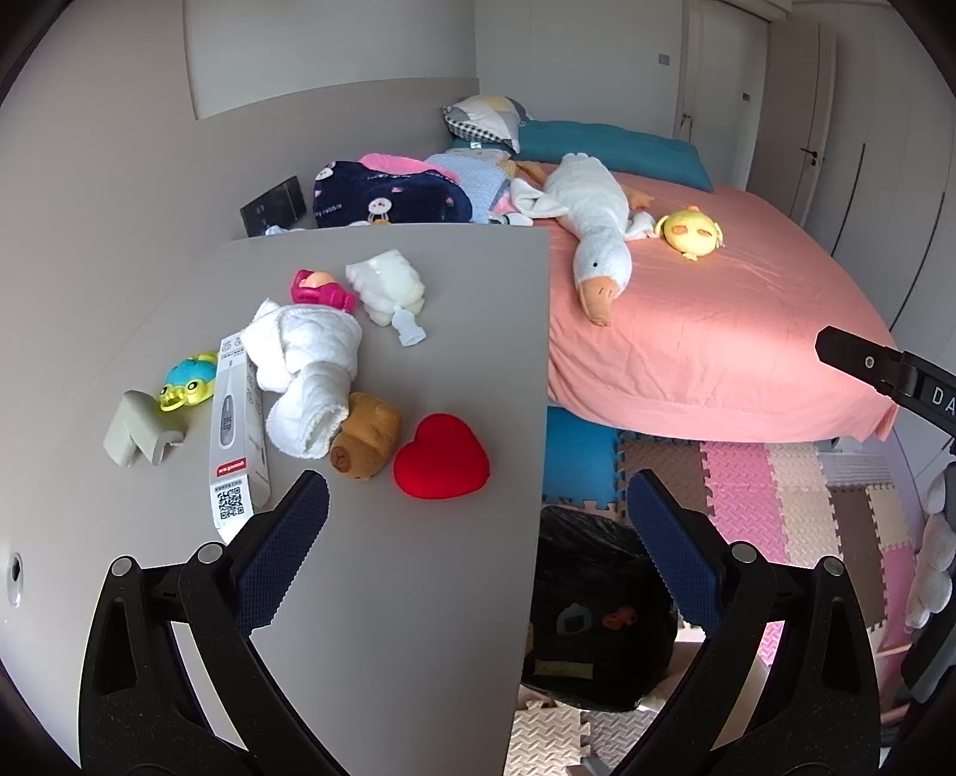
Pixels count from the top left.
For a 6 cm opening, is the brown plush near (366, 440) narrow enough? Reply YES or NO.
YES.
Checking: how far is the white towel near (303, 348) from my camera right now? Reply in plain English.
Roughly 19.5 cm.
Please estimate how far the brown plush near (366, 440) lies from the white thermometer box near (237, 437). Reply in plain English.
Estimated: 8.3 cm.
